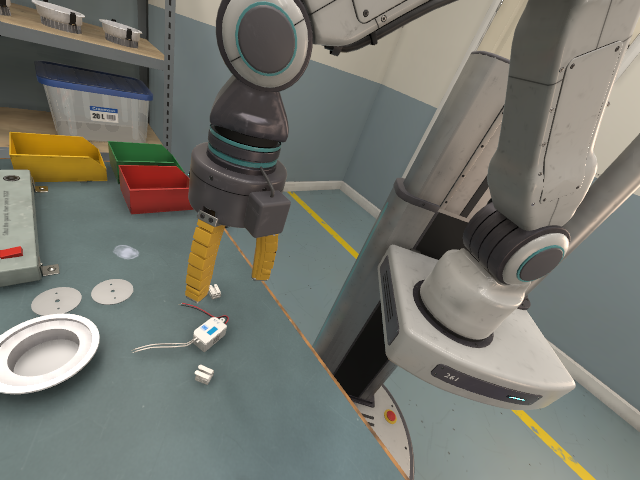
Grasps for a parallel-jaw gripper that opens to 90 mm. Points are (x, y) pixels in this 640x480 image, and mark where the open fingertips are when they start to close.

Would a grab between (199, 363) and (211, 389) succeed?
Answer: Yes

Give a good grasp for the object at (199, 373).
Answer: [[196, 388], [211, 364]]

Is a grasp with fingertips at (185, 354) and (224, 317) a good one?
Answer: Yes

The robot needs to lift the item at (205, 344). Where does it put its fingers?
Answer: [[181, 349], [233, 326]]

